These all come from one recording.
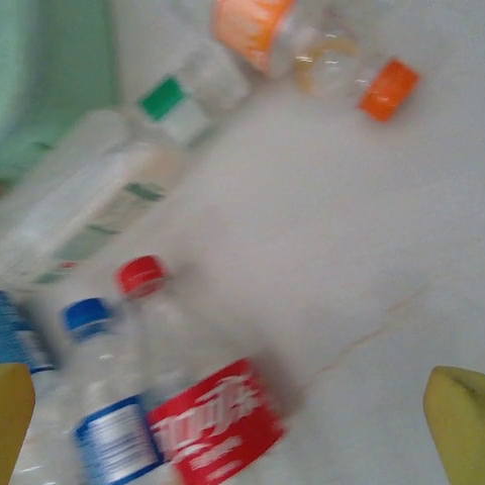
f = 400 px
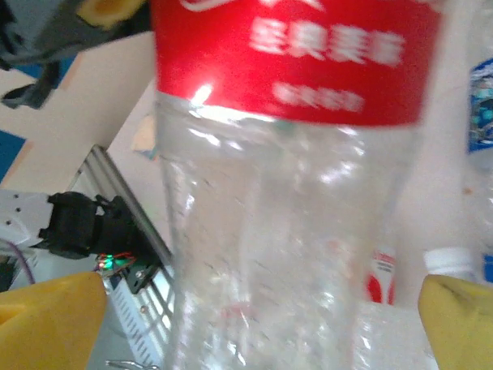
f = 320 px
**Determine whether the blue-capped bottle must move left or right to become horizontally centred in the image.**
Left

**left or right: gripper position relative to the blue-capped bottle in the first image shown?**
Right

